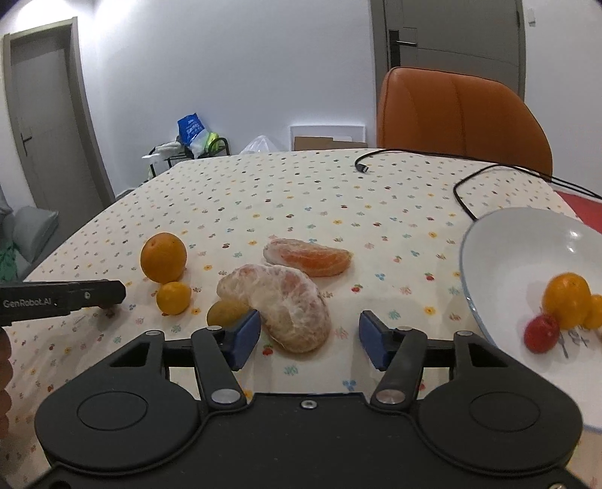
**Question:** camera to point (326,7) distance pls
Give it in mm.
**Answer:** 1132

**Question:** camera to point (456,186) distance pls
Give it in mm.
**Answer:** 316

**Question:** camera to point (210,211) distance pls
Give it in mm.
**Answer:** 316

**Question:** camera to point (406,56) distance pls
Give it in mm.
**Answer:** 1190

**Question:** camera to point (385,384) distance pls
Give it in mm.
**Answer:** 62

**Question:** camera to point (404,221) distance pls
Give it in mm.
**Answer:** 261

